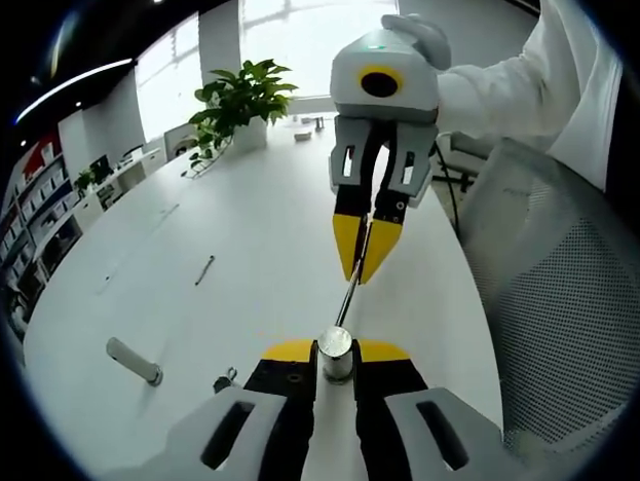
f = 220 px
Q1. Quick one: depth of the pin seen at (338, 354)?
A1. 11.0 centimetres.

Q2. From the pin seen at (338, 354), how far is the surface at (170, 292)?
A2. 24.1 centimetres.

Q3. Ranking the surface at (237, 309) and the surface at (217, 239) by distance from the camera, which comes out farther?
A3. The surface at (217, 239).

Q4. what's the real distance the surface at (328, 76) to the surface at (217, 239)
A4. 235.2 centimetres.

